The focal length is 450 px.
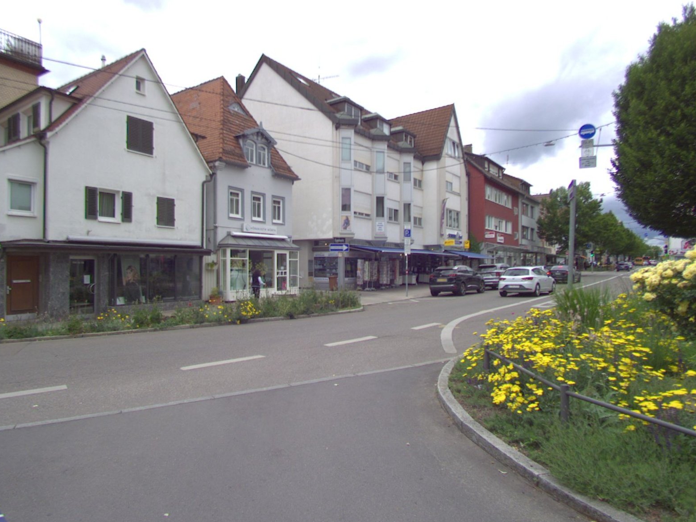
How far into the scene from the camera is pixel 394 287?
30.8 meters

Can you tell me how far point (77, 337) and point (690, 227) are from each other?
1682cm

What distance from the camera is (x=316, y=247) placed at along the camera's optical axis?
28.5 meters

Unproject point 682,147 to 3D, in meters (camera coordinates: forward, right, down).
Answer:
(12.39, 8.71, -2.89)

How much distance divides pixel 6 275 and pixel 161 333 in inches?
262

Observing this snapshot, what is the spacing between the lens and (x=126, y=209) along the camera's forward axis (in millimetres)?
16354

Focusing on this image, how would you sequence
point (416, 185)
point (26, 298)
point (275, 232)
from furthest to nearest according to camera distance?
point (416, 185), point (275, 232), point (26, 298)

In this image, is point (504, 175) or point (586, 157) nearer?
point (586, 157)

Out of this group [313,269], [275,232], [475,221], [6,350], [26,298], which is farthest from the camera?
[475,221]

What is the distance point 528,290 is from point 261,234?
42.8 feet

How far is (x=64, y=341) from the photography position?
416 inches

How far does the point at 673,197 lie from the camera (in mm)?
12487

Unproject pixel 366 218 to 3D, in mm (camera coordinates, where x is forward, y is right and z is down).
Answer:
(29916, 1174, -2780)

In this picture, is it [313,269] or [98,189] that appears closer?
[98,189]

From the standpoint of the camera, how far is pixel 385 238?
99.6ft

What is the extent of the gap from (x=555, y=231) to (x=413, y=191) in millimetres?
26274

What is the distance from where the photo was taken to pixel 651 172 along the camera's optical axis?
42.2 feet

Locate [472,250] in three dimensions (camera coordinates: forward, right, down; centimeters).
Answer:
(4270, 1158, -92)

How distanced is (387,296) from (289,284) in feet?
18.2

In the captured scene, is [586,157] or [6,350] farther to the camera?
[586,157]

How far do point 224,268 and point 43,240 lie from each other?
298 inches

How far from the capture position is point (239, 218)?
70.4 ft

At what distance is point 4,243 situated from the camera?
13267mm
